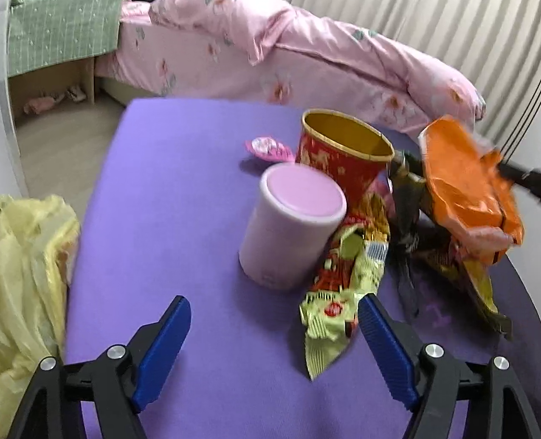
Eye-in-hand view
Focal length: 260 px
1. what is distance of the pink-covered bed at (276,61) to the camera
[millimeters] Number only.
624
2. How far away from the viewer does the green-yellow wrapper at (340,298) sit (millimeters)? Number only.
145
3. Which is the closer of the two, the purple table at (174,201) or the small pink packet at (268,150)?
purple table
4. Guess how far the pink lidded cup at (289,226) is from the lens. [millimeters] Number only.
132
5. How far is pixel (241,19) from where the picture was taken (millimeters)? Number only.
527
6. So is pixel (100,164) further from the camera than 390 millimeters, would you say? (Y/N)
Y
7. Pixel (457,341) is how far from the camera (millimeters)? Number only.
166
